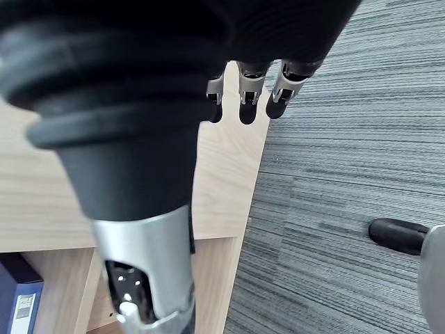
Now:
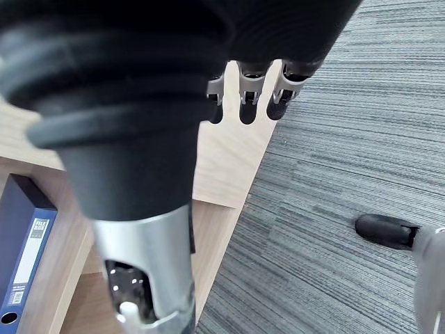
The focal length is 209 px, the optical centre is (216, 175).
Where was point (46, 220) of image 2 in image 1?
[32, 295]
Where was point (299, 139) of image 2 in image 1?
[291, 155]
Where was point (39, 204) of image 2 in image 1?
[22, 277]
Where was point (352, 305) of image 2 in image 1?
[380, 325]
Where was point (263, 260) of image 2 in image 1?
[276, 288]
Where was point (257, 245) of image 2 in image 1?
[267, 272]
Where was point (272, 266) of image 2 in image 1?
[288, 294]
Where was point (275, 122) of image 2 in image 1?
[265, 139]
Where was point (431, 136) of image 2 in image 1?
[424, 137]
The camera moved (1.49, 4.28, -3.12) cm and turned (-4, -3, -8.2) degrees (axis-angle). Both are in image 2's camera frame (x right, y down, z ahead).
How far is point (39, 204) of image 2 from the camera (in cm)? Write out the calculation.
In image 1: (22, 277)
Lens distortion: too large to triangulate
Depth ~ 38.8 cm
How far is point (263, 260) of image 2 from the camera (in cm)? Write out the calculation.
In image 1: (276, 288)
Lens distortion: small
With the camera's turn undone = (276, 288) rotated by (4, 3, 8.2) degrees = (270, 279)
Parallax in y = 279 - 260 = 19 px
Pixels from centre = 279 - 175 = 104 px
Depth = (focal length * move down - pixels from centre * move ahead) / parallax = (209 * 4.28 - 104 * (-3.12)) / 19 = (894.52 - (-324.48)) / 19 = 1219 / 19 = 64.2 cm
